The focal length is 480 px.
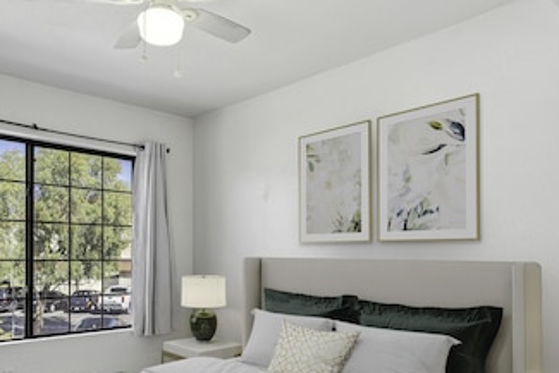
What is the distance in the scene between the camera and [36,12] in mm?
2760

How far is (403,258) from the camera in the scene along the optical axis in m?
3.17

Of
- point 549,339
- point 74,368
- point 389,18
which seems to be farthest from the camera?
point 74,368

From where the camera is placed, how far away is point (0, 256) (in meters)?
3.52

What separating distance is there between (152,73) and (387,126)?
1747 millimetres

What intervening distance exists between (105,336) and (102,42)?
93.6 inches

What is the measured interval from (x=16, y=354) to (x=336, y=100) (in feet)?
10.1

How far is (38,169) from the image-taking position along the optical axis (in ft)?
12.6

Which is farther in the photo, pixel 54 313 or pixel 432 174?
pixel 54 313

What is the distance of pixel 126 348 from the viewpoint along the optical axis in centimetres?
406

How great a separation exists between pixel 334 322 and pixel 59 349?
2305mm

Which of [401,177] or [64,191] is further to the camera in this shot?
[64,191]

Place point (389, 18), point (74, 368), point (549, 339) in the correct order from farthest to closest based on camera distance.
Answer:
1. point (74, 368)
2. point (389, 18)
3. point (549, 339)

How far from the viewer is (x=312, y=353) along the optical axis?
259cm

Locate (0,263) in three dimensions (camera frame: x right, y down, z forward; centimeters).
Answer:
(-216, 60, 352)

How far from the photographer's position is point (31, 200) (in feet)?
12.3

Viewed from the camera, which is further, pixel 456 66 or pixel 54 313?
pixel 54 313

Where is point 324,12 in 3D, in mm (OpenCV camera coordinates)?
(229, -935, 2885)

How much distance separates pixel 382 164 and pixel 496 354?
1353 mm

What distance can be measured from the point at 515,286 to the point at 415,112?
1.25 metres

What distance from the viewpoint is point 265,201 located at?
4088mm

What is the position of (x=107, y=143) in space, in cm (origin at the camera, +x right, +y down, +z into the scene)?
(-150, -36, 417)

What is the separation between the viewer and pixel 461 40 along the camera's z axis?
3.07 metres
